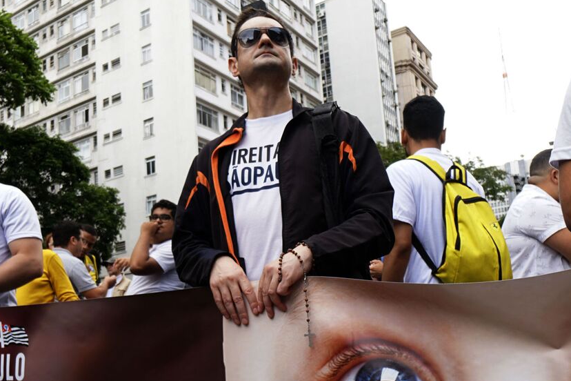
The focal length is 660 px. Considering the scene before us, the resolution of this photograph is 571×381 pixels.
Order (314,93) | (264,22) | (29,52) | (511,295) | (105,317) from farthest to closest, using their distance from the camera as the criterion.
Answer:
(314,93), (29,52), (264,22), (105,317), (511,295)

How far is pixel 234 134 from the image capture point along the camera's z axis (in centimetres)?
229

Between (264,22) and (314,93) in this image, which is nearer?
(264,22)

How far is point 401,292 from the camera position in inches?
58.3

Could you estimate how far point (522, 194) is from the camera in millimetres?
3386

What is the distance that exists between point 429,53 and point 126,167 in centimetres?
5215

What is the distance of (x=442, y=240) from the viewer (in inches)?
116

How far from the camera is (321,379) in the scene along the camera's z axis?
4.99ft

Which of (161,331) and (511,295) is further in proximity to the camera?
(161,331)

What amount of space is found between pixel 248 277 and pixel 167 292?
0.30m

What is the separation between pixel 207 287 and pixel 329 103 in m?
0.73

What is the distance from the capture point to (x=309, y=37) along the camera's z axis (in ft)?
157

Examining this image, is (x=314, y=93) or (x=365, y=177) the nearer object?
(x=365, y=177)

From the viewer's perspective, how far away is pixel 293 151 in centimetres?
211

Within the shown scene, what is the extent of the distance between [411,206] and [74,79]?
40.1 meters

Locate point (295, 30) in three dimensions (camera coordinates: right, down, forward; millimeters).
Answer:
(690, -10539, 45885)

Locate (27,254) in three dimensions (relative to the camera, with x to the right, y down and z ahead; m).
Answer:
(-1.08, 0.28, 2.79)

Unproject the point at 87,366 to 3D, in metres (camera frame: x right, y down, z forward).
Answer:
(-0.59, 0.52, 1.91)

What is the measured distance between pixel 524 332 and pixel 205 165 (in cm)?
127

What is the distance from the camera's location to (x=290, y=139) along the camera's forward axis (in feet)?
7.03

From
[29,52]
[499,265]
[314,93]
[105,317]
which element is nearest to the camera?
[105,317]

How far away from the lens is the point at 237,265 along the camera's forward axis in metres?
1.79

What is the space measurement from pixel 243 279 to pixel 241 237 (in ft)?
1.47
